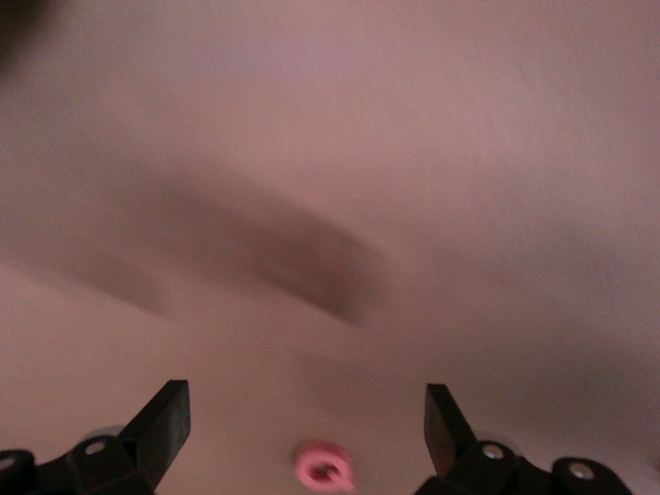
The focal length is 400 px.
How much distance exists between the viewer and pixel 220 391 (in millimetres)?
225

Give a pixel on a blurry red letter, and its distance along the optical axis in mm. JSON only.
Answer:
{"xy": [324, 466], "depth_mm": 247}

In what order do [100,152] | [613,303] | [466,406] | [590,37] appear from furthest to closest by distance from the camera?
[466,406] → [613,303] → [100,152] → [590,37]

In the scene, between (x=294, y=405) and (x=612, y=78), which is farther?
(x=294, y=405)

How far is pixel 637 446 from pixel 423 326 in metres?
0.157

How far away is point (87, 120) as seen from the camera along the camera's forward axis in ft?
0.548

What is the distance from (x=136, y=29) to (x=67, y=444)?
0.796ft

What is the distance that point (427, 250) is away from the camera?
0.615 feet

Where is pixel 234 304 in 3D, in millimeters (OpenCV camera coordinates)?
(-50, 27, 202)

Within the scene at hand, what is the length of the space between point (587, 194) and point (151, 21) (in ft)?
0.636

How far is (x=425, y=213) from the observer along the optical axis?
0.180m

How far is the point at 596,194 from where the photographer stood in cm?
17.5

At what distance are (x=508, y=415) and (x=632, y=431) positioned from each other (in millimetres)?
74

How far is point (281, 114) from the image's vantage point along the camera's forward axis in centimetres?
16.5

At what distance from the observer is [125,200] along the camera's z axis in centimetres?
18.1

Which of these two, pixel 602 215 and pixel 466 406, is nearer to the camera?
pixel 602 215

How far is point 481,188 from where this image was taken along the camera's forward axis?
17.5 cm

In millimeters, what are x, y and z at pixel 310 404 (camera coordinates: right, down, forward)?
(-13, 87, 228)
